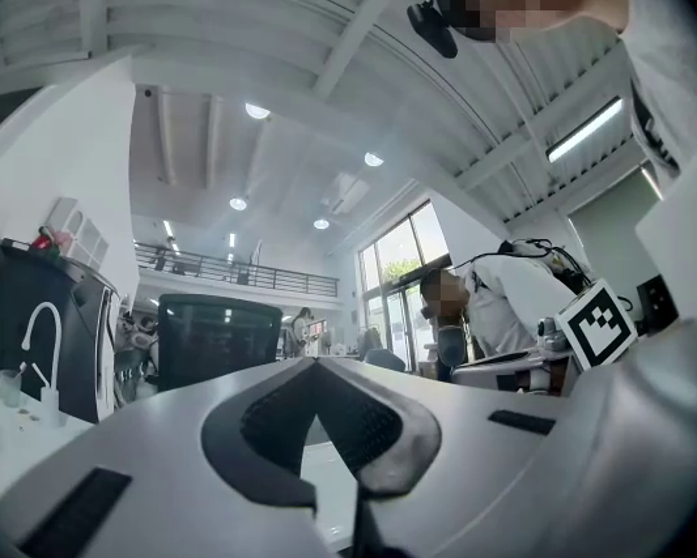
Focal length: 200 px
Depth reading at the surface at [204, 145]? Round it.
about 12 feet
In this photo, does the surface at [256, 178] lie less than 30 feet from the point the shot was taken from? (Y/N)
Y
depth of the surface at [233, 111]
Round it.
about 10 feet
